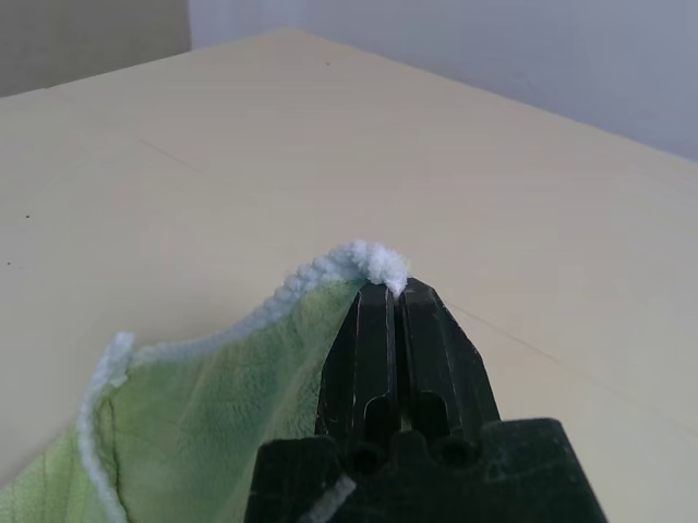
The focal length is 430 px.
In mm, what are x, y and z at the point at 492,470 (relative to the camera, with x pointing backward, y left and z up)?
(-63, -22, -31)

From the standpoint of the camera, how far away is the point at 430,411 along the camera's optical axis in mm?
80

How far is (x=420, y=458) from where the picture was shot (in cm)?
6.6

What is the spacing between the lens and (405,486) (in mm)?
62

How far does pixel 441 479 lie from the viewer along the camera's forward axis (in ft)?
0.203

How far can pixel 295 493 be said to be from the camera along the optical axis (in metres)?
0.064

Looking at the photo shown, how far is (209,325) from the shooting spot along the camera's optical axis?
0.336 meters

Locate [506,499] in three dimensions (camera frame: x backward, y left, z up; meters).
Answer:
(-0.058, -0.022, -0.033)

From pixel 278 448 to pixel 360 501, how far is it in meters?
0.016

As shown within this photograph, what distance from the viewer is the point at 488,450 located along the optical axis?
65mm

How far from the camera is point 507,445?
6.6 centimetres

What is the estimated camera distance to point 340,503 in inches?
2.44

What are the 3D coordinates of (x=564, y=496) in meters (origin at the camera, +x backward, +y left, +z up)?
(-0.058, -0.030, -0.032)
